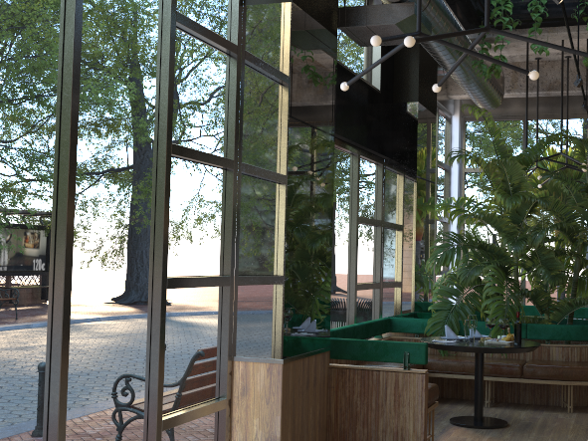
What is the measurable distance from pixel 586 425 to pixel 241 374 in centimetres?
368

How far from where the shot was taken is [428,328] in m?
9.43

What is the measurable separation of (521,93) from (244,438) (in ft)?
27.4

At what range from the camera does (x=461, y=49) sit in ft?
17.6

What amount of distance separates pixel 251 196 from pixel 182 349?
1216 millimetres

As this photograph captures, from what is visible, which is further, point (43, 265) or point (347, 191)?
point (347, 191)

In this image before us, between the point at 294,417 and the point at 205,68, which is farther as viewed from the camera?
the point at 294,417

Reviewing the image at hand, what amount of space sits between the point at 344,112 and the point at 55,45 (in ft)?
14.0

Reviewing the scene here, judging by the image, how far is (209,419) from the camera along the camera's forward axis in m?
6.04

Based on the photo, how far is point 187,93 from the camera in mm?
5690

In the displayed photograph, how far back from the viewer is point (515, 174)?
391 inches

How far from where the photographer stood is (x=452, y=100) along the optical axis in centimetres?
1367

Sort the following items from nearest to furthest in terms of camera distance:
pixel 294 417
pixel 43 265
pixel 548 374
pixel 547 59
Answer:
pixel 43 265
pixel 294 417
pixel 548 374
pixel 547 59

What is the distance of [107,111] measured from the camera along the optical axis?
484 cm

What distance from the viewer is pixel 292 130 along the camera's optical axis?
20.4 ft

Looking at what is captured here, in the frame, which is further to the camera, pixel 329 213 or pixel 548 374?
pixel 548 374

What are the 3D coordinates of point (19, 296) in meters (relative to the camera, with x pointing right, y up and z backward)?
(-1.27, -0.35, -4.16)

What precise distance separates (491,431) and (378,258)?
2.76 m

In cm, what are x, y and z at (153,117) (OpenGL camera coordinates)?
(-83, 61, -529)

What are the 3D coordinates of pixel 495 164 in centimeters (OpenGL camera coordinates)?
(231, 64, -1000)

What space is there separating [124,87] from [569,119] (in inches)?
391

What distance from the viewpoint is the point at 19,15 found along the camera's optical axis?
4.14 m

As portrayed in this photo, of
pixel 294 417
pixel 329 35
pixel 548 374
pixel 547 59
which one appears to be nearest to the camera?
pixel 294 417
